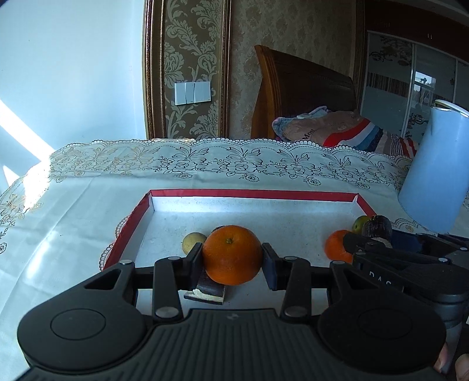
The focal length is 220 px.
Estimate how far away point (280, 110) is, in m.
1.122
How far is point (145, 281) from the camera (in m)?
0.091
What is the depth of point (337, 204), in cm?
31.0
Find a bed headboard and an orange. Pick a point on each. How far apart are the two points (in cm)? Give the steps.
Bed headboard: pixel (295, 85), depth ≈ 120.4 cm
Orange: pixel (232, 251), depth ≈ 13.0 cm
Difference in the image plane ≈ 81.5 cm
Depth difference = 120.4 - 13.0 = 107.4 cm
Straight-line distance = √(difference in the image plane² + depth difference²) = √(81.5² + 107.4²) = 134.8 cm
